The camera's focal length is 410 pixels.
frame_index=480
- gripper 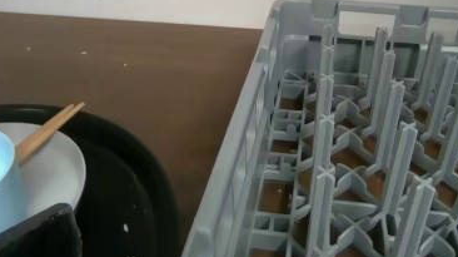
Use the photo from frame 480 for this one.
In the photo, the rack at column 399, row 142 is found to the right of the gripper.
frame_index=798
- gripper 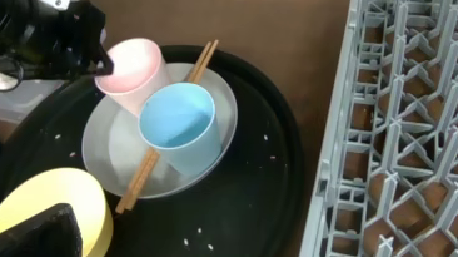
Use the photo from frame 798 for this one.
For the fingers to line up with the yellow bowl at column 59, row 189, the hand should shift 0.224 metres left.
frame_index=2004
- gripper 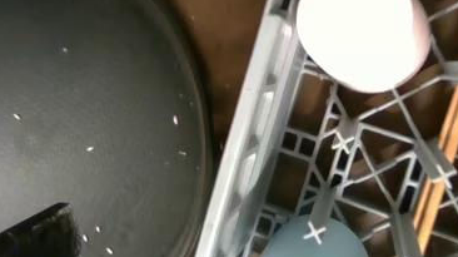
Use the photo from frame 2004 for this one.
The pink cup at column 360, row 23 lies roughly 0.127 metres from the fingertips.
